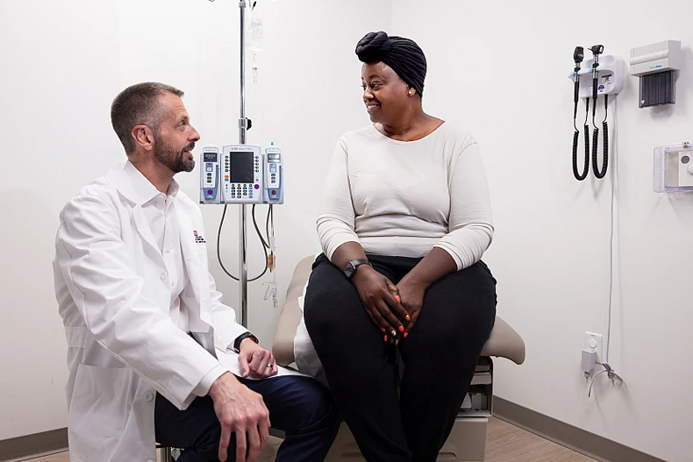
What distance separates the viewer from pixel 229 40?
262 cm

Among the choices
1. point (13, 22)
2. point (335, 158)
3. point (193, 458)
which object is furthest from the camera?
point (13, 22)

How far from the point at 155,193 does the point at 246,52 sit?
1.45 meters

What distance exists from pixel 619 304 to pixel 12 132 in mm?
2260

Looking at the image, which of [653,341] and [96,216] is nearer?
[96,216]

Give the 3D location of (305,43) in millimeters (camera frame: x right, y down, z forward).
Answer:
(-198, -911, 2867)

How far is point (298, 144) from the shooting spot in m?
2.85

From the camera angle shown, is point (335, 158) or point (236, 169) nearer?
point (335, 158)

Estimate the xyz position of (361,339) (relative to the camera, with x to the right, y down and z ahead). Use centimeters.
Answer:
(4, 26, 142)

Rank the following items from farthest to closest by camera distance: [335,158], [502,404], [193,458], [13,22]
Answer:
[502,404], [13,22], [335,158], [193,458]

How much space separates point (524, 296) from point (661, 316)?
607 millimetres

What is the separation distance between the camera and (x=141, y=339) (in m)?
1.14

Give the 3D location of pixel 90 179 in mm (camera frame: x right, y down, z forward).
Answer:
(-998, -202, 2298)

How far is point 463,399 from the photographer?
156 centimetres

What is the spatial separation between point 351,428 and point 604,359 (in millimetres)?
1169

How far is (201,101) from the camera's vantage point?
257 cm

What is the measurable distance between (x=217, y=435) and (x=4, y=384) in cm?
136

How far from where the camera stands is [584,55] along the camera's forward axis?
219 centimetres

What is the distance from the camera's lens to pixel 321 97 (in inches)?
115

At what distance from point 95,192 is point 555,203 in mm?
1706

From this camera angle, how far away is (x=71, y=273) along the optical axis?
1205 millimetres

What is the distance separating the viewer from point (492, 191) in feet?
8.53

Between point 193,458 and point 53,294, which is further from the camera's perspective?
point 53,294
